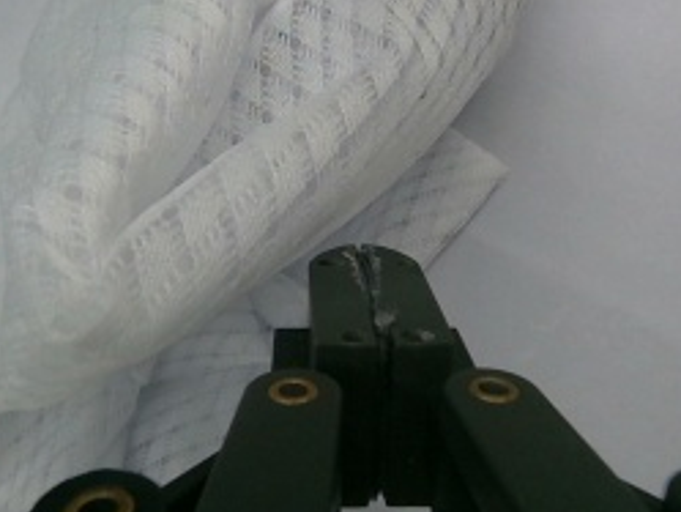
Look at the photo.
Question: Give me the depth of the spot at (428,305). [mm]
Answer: That's 90 mm.

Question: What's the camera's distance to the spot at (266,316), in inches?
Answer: 5.7 in, roughly.

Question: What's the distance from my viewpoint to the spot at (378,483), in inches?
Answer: That's 3.3 in.

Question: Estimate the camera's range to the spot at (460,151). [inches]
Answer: 6.4 in from the camera.

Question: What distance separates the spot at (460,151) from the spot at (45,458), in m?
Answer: Close to 0.131 m.

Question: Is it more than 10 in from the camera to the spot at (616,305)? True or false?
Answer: false

